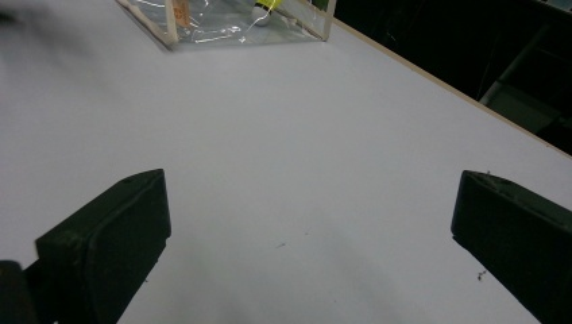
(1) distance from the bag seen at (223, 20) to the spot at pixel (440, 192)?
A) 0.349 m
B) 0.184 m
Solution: A
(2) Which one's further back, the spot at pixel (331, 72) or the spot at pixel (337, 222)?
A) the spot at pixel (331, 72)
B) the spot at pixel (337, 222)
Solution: A
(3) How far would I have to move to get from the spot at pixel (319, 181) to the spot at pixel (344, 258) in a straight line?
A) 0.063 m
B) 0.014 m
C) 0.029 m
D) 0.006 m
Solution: A
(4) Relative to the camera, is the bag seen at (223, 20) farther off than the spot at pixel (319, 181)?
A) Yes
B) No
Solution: A
